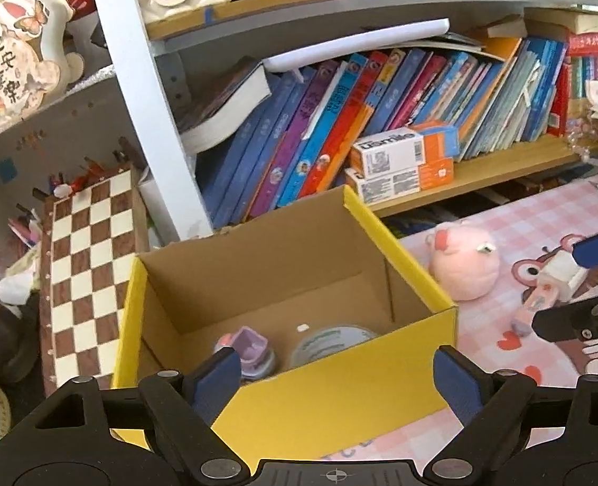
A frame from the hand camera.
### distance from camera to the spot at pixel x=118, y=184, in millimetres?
464

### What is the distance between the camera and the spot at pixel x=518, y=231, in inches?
18.2

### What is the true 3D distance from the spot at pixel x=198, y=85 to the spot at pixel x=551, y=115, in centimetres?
63.2

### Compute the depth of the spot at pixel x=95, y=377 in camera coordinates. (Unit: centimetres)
34.8

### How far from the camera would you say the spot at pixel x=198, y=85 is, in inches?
24.7

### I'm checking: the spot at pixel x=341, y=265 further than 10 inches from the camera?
yes

